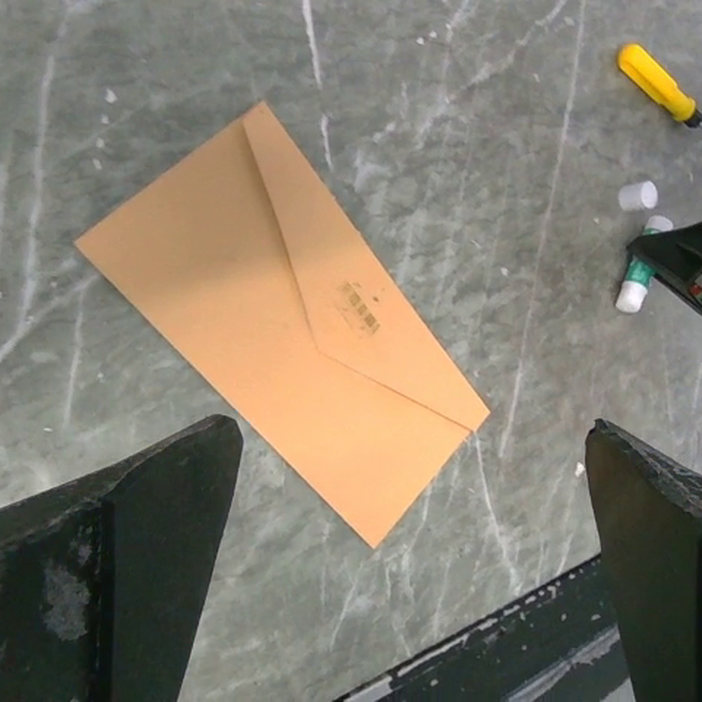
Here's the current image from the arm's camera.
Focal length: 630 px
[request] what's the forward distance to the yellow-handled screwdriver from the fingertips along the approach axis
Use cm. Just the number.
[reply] 37.7
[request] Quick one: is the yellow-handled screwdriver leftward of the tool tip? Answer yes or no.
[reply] no
